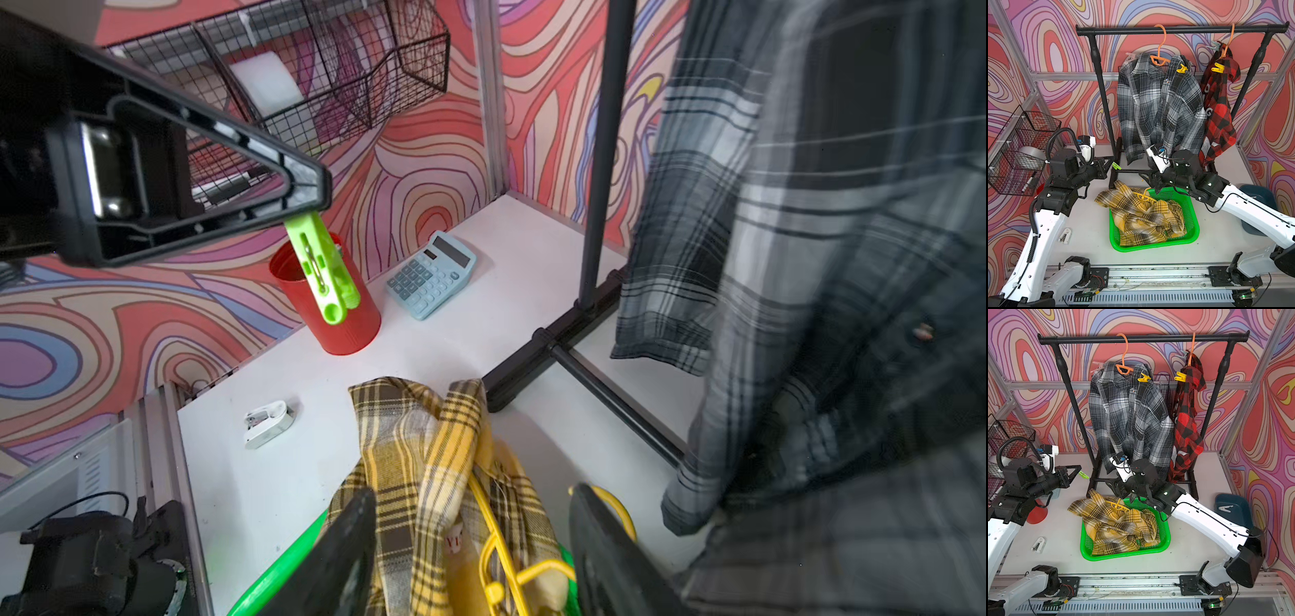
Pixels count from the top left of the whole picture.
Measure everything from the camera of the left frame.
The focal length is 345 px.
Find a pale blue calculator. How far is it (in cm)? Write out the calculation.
Location: (432, 274)
Edges: (401, 305), (465, 245)
Size in the image = √((465 − 401)² + (305 − 245)²) = 88 px
Physical size ≈ 15.0 cm
Distance from the camera = focal length × physical size / size in the image = 345 × 15.0 / 88 = 58.8 cm
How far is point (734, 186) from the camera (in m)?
0.282
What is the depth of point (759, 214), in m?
0.160
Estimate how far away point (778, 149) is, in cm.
14.8
